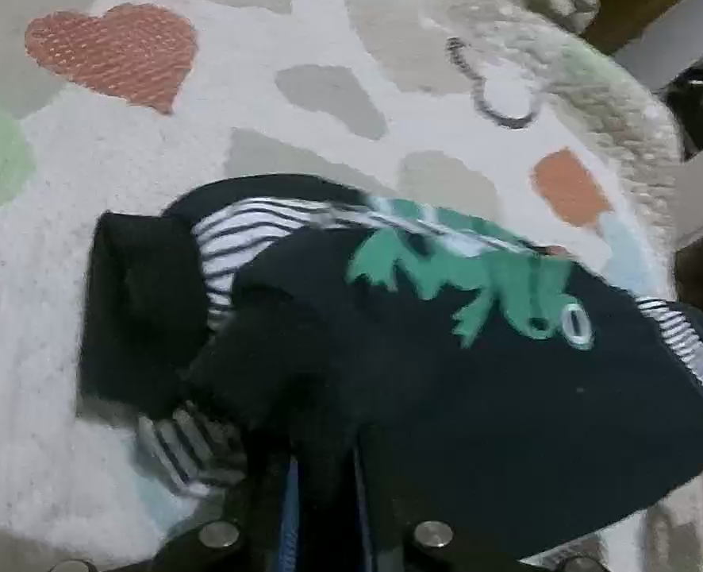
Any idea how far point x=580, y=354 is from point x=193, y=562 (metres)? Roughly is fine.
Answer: About 0.21 m.
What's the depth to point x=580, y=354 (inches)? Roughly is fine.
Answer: Approximately 9 in.
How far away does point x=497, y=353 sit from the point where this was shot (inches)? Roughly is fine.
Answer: That's 8 in.
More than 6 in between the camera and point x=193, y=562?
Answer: no
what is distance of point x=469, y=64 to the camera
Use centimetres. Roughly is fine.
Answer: Around 38 cm.
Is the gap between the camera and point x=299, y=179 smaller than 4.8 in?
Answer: no
